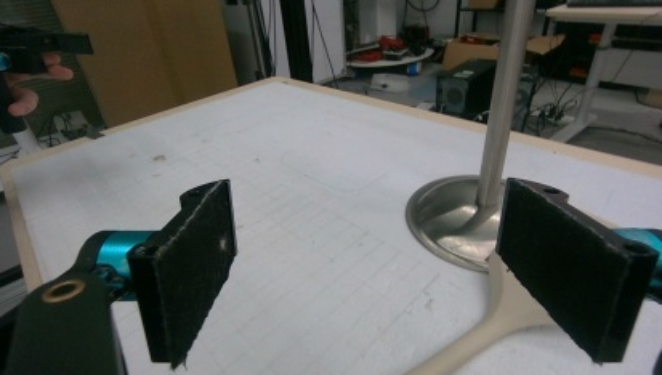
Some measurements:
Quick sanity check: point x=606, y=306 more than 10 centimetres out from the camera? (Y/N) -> N
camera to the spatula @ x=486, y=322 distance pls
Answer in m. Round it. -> The camera is 0.24 metres from the spatula @ x=486, y=322.
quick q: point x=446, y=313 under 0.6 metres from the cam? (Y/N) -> Y
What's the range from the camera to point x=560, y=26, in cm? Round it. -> I'd say 242 centimetres.
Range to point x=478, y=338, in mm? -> The camera is 233 millimetres from point x=478, y=338.
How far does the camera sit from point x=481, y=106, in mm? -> Looks like 1768 millimetres.
